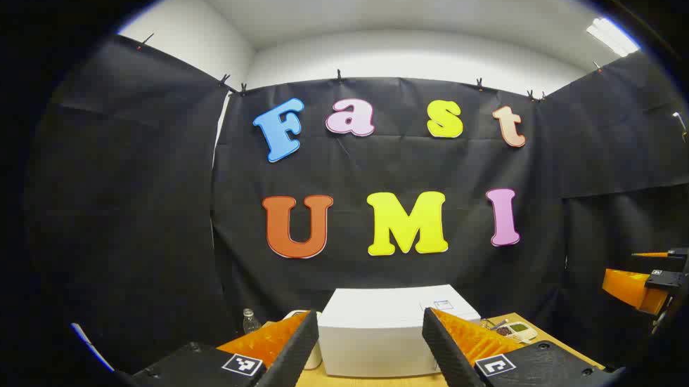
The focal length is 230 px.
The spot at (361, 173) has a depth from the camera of 93 cm.
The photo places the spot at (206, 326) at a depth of 67 cm.
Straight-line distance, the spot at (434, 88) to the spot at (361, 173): 65 cm.
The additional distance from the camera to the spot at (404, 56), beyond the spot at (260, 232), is 18 cm.
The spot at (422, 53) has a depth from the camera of 105 cm.
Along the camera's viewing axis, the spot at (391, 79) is 101 cm out.
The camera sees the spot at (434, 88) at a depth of 98 cm.
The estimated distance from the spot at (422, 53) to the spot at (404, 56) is 13 cm.
